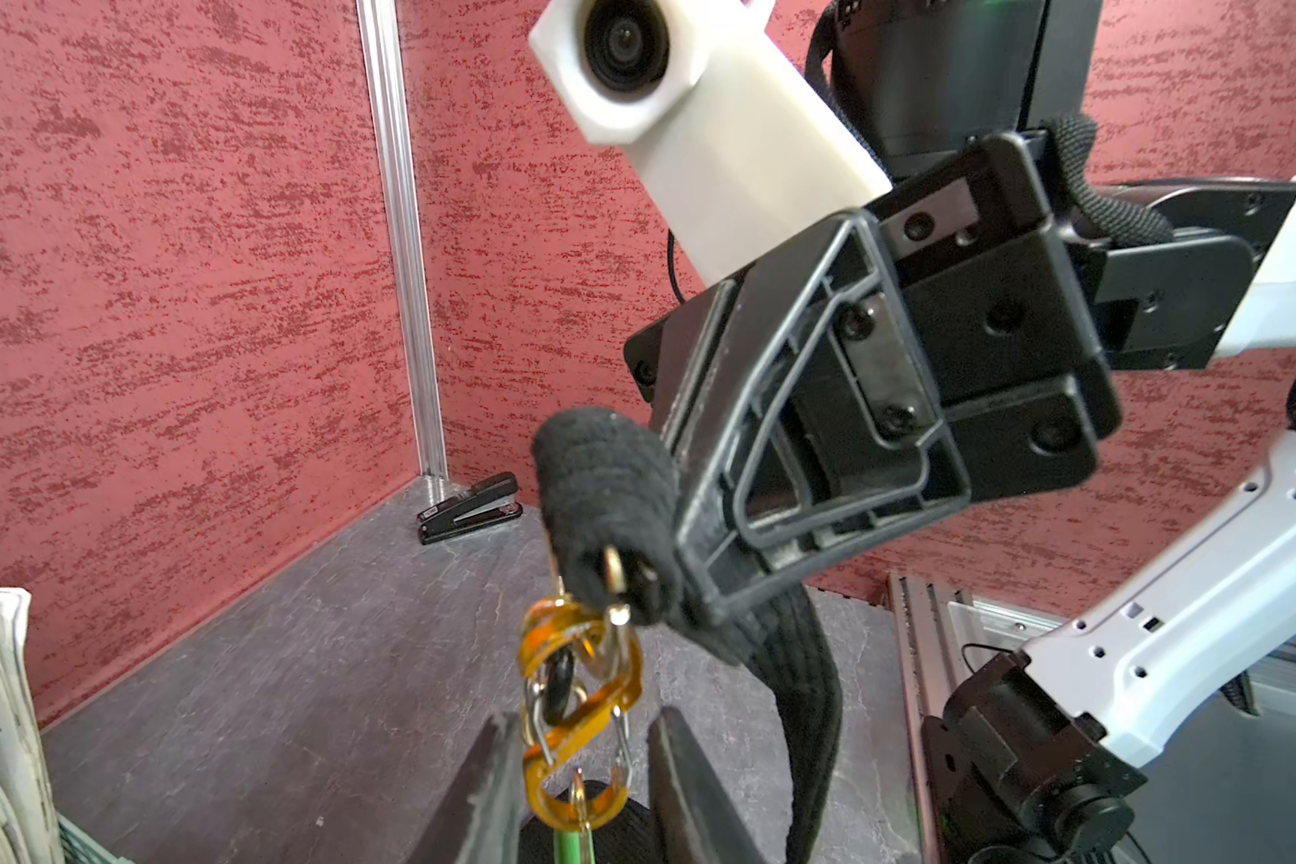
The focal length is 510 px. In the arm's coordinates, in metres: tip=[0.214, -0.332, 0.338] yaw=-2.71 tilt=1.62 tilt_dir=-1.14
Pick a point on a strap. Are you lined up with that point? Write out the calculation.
Strap: pixel (602, 499)
Going straight down, the gripper lands at: (582, 855)
Error right in the picture ~ 0.001 m
Error up in the picture ~ -0.014 m (measured in the arm's xy plane; from this camera angle, the point appears above the landing spot)
Picture right, in the arm's axes = (cos(yaw), sin(yaw)) = (cos(-2.71), sin(-2.71)) = (-0.908, -0.418)
Picture up, in the arm's axes = (-sin(yaw), cos(yaw)) = (0.418, -0.908)
Move = error right * picture right + error up * picture up = 0.001 * (-0.908, -0.418) + (-0.014) * (0.418, -0.908) = (-0.007, 0.012) m
Target = tip + move = (0.214, -0.332) + (-0.007, 0.012) = (0.207, -0.320) m
Distance to move = sqrt((-0.007)**2 + 0.012**2) = 0.014 m
Lined up (within 0.02 m)? 0.014 < 0.02, so yes
